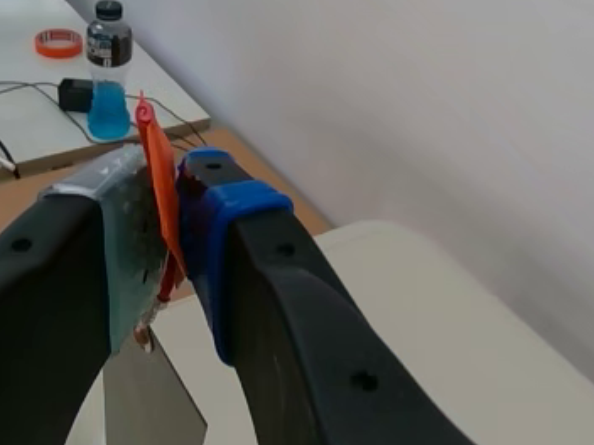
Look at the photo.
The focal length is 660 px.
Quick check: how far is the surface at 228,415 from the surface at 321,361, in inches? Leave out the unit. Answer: 16.9
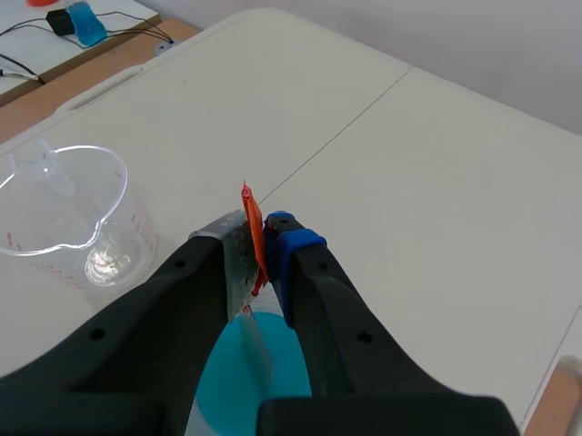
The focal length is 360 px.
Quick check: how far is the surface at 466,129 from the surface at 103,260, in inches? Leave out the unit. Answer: 14.2
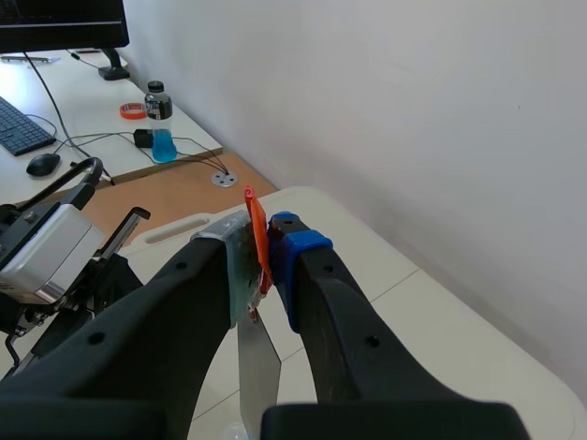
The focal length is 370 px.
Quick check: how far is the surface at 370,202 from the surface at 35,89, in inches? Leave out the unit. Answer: 51.0
